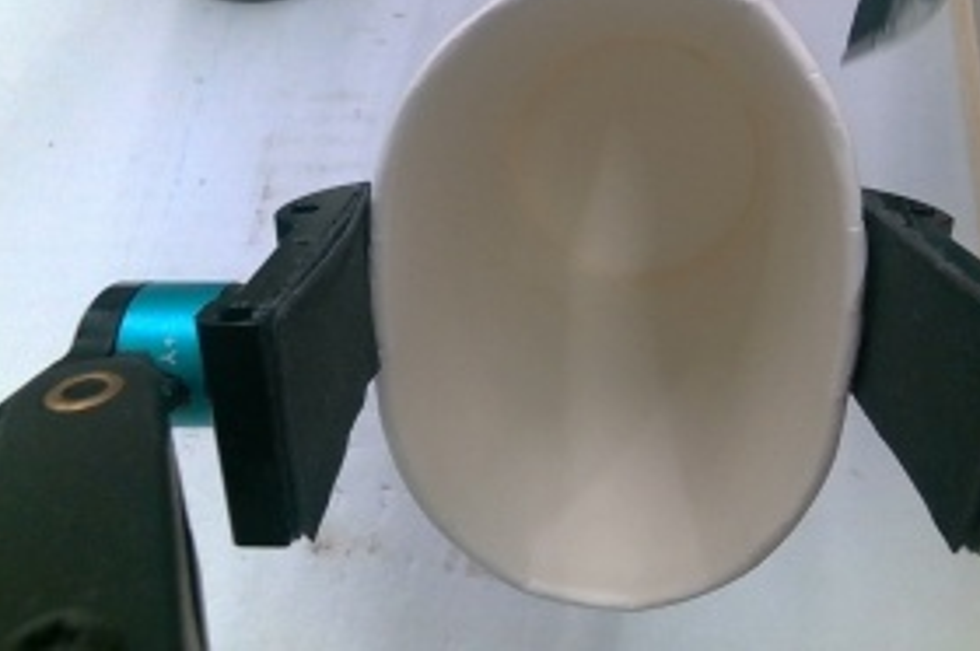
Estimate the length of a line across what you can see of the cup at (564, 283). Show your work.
True size ≈ 5.8 cm
Opposite edges: (376, 283), (859, 283)
Apparent size = 859 − 376 = 483 px
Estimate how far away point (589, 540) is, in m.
0.101
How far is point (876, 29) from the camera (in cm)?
13.2
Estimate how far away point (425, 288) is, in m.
0.102
